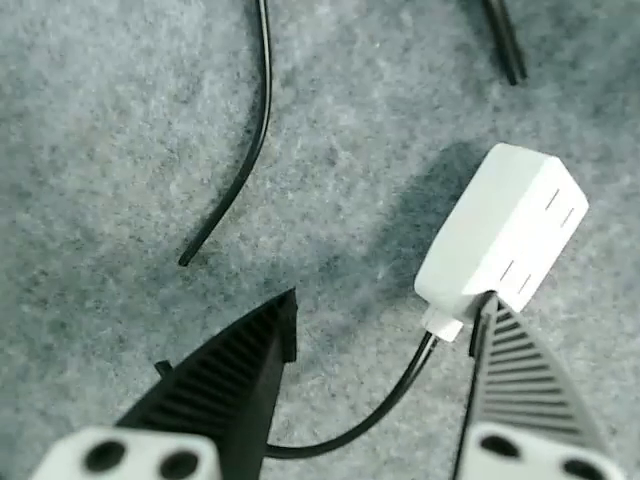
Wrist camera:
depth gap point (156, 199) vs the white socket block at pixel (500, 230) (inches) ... 1.2
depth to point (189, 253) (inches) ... 6.1
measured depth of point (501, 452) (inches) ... 2.9
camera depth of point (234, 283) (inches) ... 6.2
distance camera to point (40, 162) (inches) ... 5.9
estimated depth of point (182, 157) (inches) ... 5.7
